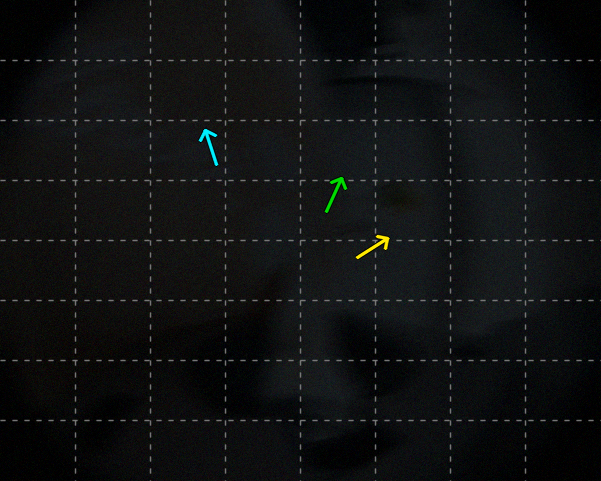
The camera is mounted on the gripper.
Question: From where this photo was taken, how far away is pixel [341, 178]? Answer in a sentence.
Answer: The estimated depth of pixel [341, 178] from the camera is 30.8 inches.

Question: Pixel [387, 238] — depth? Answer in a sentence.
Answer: Pixel [387, 238] has a depth from the camera of 26.9 inches.

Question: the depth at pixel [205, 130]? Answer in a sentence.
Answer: Pixel [205, 130] lies at roughly 1.9 inches from the camera.

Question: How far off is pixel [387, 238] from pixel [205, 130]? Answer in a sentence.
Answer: The actual distance between pixel [205, 130] and pixel [387, 238] is close to 31.9 inches.

